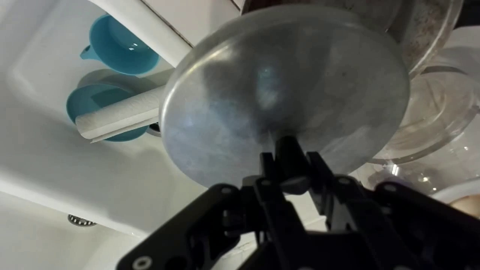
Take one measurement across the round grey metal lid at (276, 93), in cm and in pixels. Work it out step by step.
Physical size ≈ 13.7 cm
Endpoints: (163, 107), (408, 78)
Size in pixels = sqrt((408 - 163)^2 + (107 - 78)^2) = 247 px
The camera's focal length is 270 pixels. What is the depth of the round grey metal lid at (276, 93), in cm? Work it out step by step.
Depth = focal length * physical size / size in pixels = 270 * 13.7 / 247 = 15.0 cm
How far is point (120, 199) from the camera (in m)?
0.584
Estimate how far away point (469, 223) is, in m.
0.097
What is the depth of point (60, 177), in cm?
51.2
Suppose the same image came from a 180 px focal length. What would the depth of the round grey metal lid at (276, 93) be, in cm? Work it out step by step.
Depth = focal length * physical size / size in pixels = 180 * 13.7 / 247 = 10.0 cm
